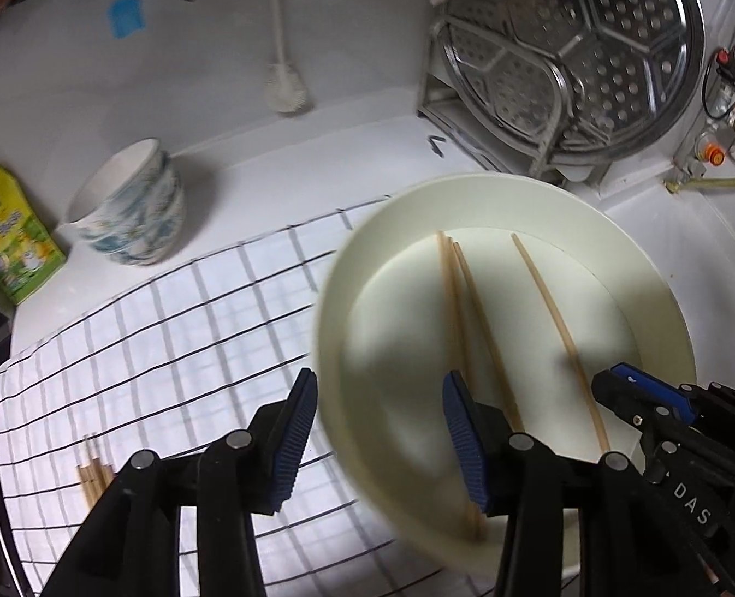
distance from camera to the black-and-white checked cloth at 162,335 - 26.0 cm
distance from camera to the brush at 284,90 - 32.3 cm
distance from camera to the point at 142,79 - 23.9 cm
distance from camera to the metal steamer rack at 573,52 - 19.8 cm
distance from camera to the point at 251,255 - 28.0 cm
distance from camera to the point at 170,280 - 26.9 cm
